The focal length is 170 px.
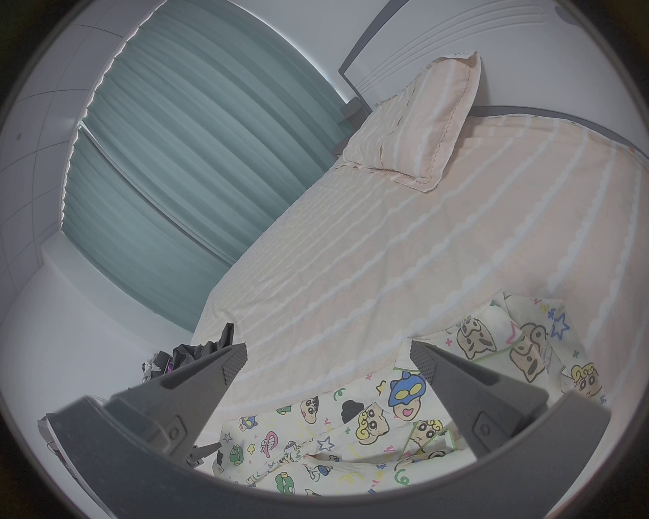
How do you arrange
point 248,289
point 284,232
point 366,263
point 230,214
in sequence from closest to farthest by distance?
point 366,263, point 248,289, point 284,232, point 230,214

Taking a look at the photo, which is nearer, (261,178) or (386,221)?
(386,221)

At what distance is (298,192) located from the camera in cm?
142.9

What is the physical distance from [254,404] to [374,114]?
1166 millimetres

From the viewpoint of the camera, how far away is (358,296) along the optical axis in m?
0.301

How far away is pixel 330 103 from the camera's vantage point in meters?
1.104

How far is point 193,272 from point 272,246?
1.375 metres

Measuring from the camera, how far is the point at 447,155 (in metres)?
0.314

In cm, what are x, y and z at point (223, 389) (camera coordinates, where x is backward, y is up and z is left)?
(-6.6, -6.3, 4.9)

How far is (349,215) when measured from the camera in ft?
1.638

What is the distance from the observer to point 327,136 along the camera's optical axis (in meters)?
1.238

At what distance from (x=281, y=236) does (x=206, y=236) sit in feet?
3.502

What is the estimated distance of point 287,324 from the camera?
0.393 m

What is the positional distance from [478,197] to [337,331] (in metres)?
0.342

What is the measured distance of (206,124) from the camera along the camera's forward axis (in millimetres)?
976

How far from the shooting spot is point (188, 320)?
6.275 feet

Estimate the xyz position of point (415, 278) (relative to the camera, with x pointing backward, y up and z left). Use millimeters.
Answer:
(-243, -27, -136)

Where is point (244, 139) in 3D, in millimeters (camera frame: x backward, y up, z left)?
(-1121, 933, 614)

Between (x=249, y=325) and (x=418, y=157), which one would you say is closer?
(x=418, y=157)

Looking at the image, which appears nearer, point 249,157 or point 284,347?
point 284,347

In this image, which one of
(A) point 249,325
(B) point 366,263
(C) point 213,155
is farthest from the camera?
(C) point 213,155

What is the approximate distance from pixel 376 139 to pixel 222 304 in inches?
43.05

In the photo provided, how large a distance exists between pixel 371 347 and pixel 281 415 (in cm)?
20.4
